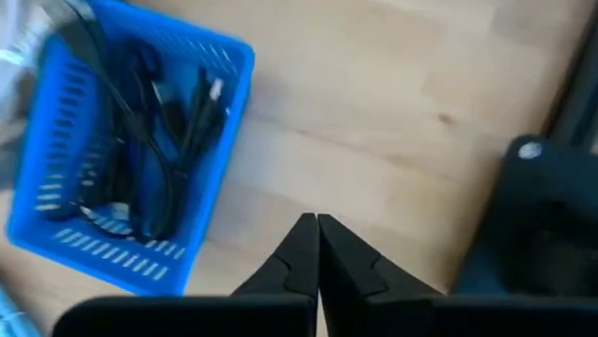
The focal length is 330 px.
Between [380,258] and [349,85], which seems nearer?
[380,258]

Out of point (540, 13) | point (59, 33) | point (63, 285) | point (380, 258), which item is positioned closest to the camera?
point (380, 258)

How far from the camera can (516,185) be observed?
0.20 metres

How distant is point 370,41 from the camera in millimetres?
222

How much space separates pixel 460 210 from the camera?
22.8cm

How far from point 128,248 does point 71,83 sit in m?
0.11

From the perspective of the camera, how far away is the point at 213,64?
0.690 feet

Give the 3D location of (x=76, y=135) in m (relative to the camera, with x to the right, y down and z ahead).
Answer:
(-0.151, -0.022, 0.218)

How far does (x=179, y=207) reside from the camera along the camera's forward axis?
0.763 ft

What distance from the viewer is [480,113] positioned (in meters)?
0.22

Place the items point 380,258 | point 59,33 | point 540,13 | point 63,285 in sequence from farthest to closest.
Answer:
point 63,285 → point 540,13 → point 59,33 → point 380,258

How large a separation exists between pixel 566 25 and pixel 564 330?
9.75 inches

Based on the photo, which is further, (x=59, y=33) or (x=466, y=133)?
(x=466, y=133)

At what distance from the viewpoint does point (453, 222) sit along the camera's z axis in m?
0.23

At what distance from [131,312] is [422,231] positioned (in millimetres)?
226

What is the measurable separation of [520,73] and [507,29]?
2.9 centimetres

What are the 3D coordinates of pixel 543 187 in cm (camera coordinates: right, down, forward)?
(14.2, 1.1, 19.6)

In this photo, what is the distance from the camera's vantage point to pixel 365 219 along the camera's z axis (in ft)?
0.77

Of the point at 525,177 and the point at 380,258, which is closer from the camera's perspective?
the point at 380,258

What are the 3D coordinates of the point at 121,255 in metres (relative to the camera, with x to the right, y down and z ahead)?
(-0.115, 0.056, 0.209)

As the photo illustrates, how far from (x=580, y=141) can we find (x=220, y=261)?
0.813 feet

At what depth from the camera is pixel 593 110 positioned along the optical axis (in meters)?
0.20

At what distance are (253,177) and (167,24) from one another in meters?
0.11
